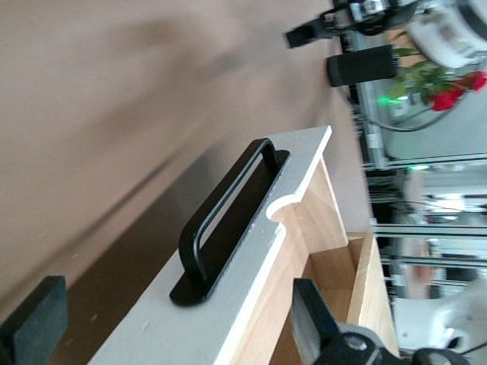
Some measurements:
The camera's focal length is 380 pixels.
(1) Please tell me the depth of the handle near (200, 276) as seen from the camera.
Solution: The z-distance from the camera to the handle near (200, 276) is 22.1 cm.
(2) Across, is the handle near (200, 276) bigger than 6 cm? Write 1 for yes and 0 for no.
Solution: 0
